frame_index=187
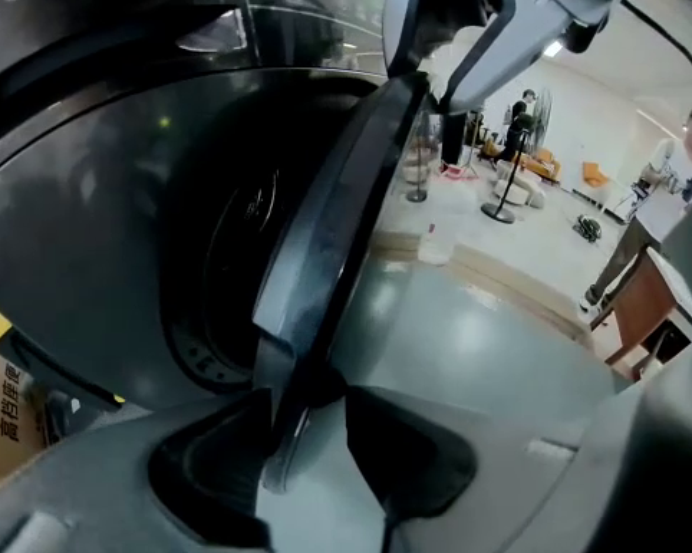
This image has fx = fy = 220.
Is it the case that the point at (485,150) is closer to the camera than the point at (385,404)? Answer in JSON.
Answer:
{"value": false}
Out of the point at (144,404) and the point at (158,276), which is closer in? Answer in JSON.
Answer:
{"value": "point at (158,276)"}
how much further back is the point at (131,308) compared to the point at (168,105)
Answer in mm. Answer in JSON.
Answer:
{"value_mm": 30}
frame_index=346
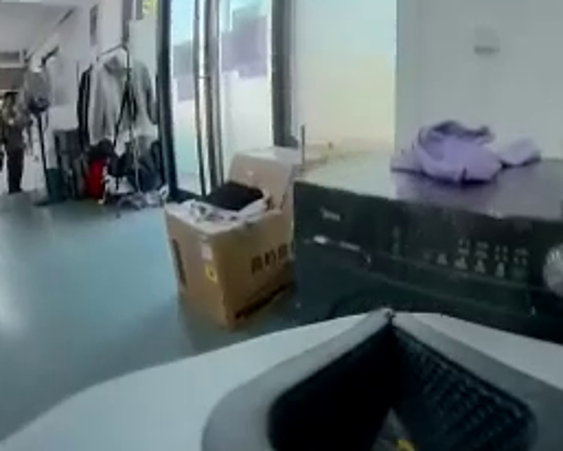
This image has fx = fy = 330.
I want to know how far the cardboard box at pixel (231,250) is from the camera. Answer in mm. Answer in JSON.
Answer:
{"value_mm": 1467}
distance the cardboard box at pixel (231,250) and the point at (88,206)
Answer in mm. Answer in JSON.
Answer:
{"value_mm": 2628}
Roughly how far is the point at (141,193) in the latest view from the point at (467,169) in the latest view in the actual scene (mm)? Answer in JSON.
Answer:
{"value_mm": 3222}
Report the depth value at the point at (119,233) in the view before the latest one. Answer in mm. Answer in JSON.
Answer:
{"value_mm": 85}
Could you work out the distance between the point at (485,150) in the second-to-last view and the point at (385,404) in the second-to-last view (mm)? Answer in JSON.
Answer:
{"value_mm": 5070}
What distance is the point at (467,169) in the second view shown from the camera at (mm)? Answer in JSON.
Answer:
{"value_mm": 496}
